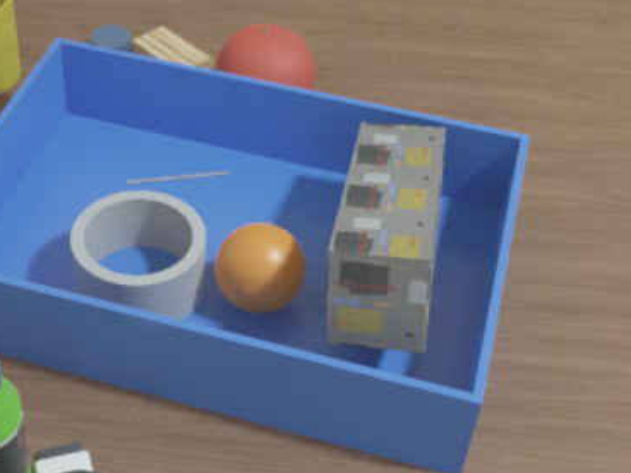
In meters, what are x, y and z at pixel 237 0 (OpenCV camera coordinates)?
(-0.075, -0.228, 1.100)

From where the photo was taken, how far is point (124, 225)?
829mm

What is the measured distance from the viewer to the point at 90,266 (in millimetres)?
763

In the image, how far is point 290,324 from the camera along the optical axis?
0.805 metres

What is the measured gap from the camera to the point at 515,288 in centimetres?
85.3

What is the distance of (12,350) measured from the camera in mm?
762

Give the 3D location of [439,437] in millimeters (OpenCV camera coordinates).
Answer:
(76, 123, 710)

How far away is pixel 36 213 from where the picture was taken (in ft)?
2.835

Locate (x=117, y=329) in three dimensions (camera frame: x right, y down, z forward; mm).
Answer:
(-125, 59, 718)

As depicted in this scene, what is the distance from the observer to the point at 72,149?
92.0 centimetres

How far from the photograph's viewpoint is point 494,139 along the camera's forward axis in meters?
0.865

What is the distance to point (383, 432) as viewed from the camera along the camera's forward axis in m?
0.720
